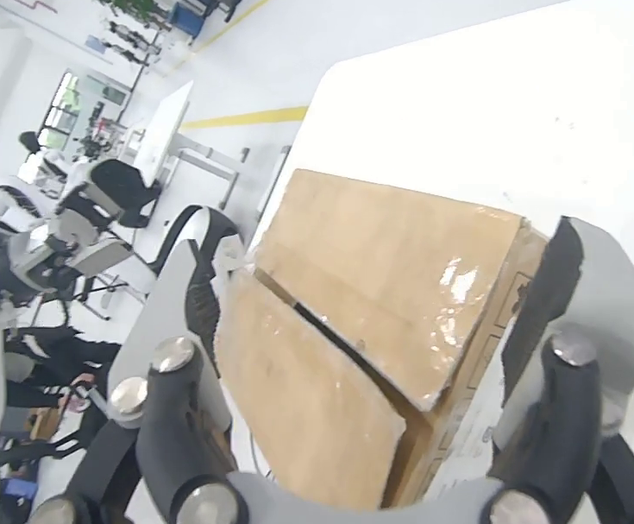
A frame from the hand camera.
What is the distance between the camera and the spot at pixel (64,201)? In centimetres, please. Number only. 41.8
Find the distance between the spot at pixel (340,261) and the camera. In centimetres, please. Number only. 33.7
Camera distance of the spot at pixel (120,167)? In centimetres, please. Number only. 43.4
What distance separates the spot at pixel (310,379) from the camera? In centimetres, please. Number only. 32.4
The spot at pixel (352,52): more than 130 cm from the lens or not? Yep
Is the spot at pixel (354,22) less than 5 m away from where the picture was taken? Yep
